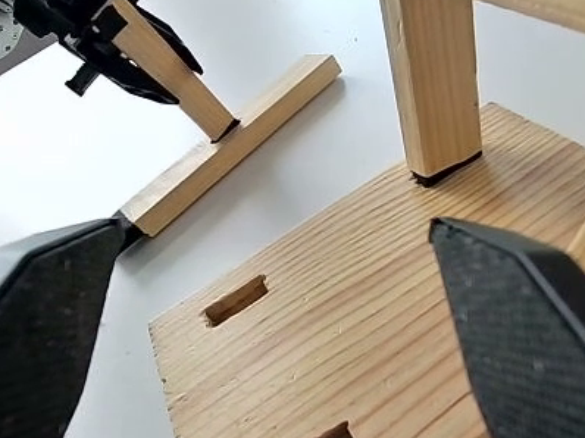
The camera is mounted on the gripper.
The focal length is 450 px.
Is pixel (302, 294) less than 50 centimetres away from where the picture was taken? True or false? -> true
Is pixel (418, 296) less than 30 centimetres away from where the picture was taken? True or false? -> true
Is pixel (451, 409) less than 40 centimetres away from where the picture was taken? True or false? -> true
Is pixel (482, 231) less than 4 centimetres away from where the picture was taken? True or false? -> false
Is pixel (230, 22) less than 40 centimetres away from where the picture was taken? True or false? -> false
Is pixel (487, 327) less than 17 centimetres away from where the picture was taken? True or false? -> true
